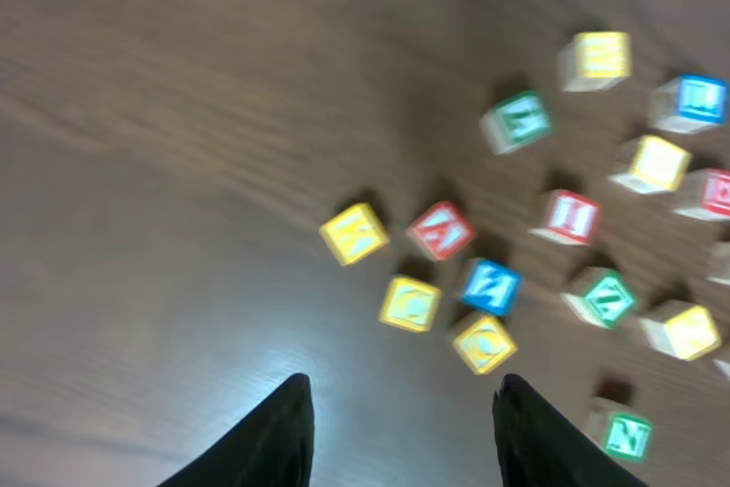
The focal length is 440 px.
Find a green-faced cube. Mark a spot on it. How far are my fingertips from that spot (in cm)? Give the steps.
Where the fingertips would meet: pixel (396, 399), depth ≈ 9.5 cm
Green-faced cube: pixel (515, 123), depth ≈ 29.3 cm
Ahead = object depth − fingertip depth = 29.3 − 9.5 = 19.8 cm
Right of the fingertips ≈ 7.8 cm
Down from the fingertips ≈ -11.4 cm
Distance = √(ahead² + right² + down²) = √(19.8² + 7.8² + (-11.4)²) = 24.1 cm
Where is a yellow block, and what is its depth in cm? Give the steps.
Location: (353, 234)
Opposite edges: (341, 212), (367, 255)
Span in the image = √((367 − 341)² + (255 − 212)²) = 50 px
Physical span ≈ 3.2 cm
Depth = focal length × physical span ÷ span in the image = 440 × 3.2 ÷ 50 = 28.2 cm
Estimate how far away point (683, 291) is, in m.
0.334
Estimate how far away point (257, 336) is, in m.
0.310
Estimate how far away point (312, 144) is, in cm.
31.3
